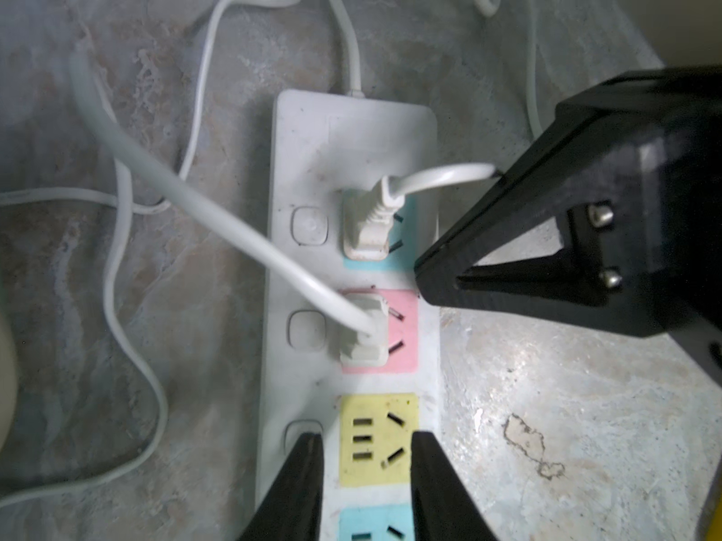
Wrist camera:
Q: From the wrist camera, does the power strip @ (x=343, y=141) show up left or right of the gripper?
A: left
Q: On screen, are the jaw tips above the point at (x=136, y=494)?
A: yes
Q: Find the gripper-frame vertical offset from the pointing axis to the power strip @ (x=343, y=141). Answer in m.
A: up by 0.076 m
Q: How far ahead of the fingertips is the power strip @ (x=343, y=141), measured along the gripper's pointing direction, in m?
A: 0.088 m
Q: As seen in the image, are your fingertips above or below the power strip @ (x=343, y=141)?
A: below
